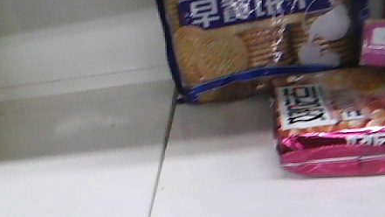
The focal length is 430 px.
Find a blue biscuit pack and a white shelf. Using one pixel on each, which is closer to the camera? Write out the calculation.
Blue biscuit pack: pixel (260, 25), depth ~ 40.8 cm
White shelf: pixel (47, 208), depth ~ 35.5 cm
Depths: 35.5 < 40.8
Closer: white shelf
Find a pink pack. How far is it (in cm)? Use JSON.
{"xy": [351, 125], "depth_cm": 28.1}
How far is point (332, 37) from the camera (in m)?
0.400
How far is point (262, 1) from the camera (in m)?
0.403
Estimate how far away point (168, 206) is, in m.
0.319
